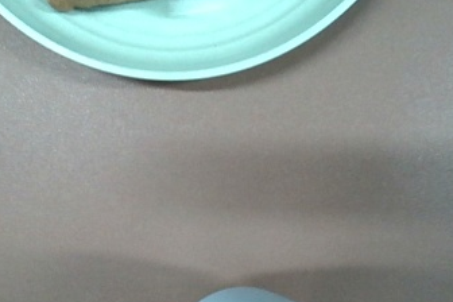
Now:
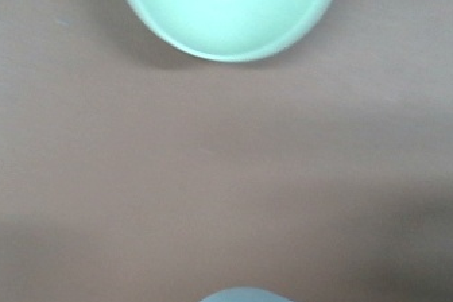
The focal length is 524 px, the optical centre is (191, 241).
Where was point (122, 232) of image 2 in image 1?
out of view
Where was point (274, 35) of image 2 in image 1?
out of view
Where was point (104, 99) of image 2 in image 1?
out of view
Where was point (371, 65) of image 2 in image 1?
out of view
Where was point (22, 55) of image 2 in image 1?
[432, 131]
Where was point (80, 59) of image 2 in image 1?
out of view
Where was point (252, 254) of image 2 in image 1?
out of view
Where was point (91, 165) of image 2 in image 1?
out of view
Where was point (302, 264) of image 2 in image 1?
out of view
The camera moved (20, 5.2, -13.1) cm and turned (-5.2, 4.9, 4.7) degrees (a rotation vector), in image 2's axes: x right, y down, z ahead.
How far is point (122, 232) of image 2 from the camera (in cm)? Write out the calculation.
In image 1: out of view, so can't triangulate
Depth by eye ~ 40.3 cm
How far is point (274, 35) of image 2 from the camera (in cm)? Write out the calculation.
In image 1: out of view, so can't triangulate
Depth by eye ~ 33.4 cm
